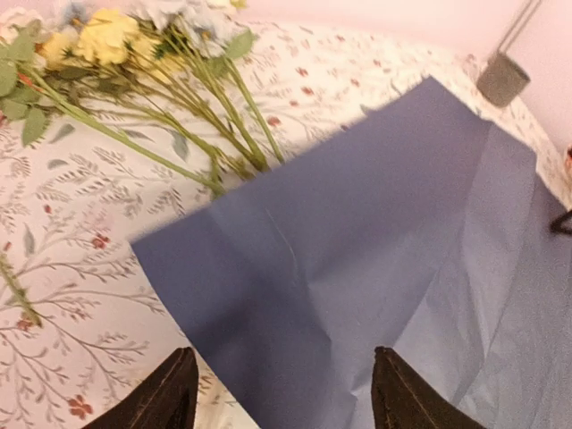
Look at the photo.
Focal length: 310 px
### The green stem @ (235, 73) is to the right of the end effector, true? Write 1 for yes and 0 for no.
0

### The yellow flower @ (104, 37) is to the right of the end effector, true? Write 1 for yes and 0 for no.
0

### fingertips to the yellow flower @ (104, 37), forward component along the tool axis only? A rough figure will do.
~25 centimetres.

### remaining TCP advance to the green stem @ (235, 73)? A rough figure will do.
~28 centimetres.

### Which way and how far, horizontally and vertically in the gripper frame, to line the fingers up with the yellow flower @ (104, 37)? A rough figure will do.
19 centimetres left, then 15 centimetres up.

